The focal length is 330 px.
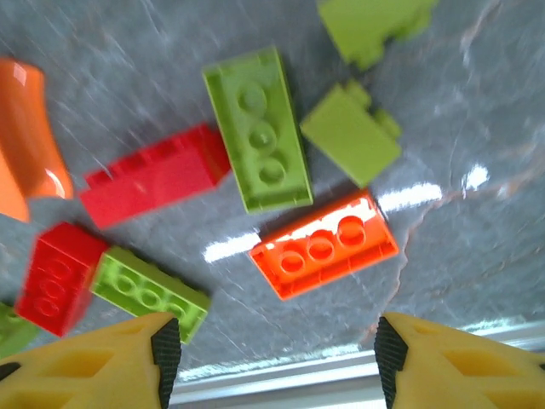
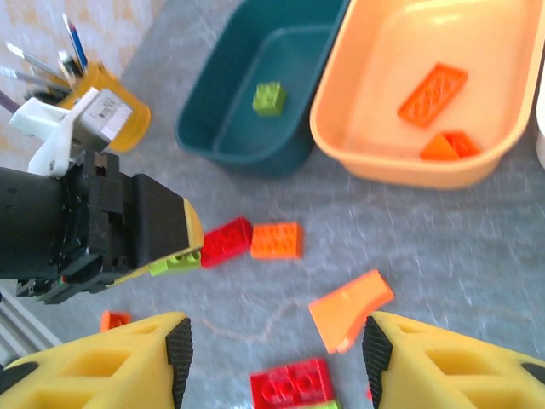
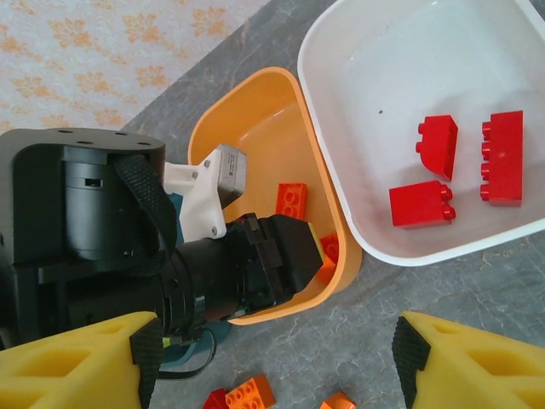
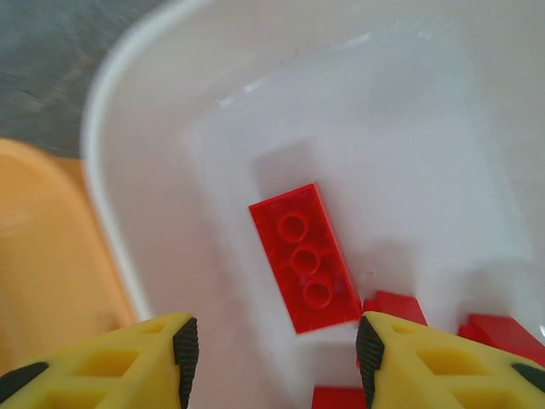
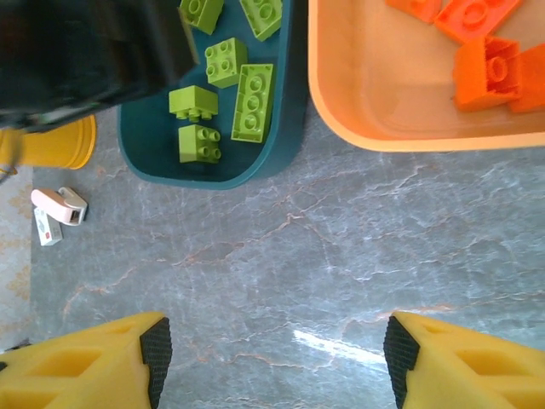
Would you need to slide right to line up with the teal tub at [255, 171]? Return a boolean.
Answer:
false
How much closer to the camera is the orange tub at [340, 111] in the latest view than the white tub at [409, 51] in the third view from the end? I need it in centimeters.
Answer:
10.9
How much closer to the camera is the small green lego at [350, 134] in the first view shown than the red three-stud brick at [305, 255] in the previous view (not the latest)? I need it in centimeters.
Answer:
3.8
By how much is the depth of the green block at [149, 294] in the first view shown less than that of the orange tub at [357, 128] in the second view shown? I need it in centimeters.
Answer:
15.8
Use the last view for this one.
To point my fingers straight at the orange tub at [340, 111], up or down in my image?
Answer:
up
